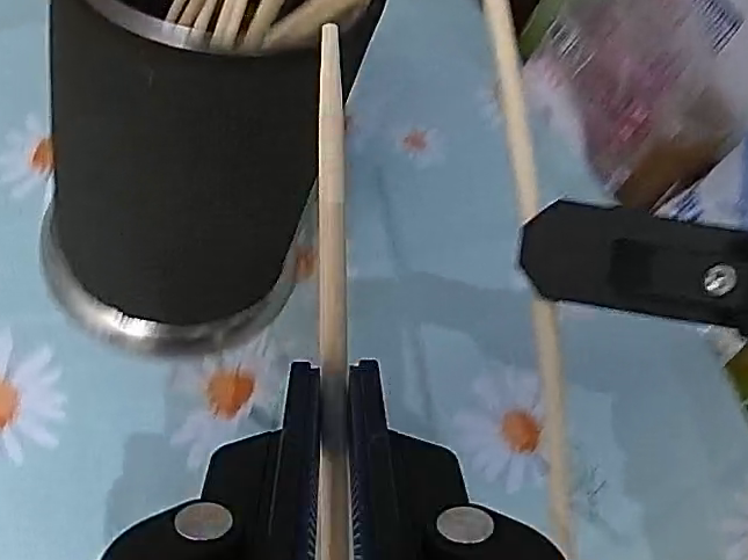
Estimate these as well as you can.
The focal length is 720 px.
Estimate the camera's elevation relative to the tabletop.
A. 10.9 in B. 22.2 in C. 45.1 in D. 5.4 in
A. 10.9 in
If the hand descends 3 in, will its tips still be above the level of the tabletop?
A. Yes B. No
A. Yes
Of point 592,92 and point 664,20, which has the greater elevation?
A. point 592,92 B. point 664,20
B. point 664,20
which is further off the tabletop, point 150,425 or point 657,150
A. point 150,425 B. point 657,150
B. point 657,150
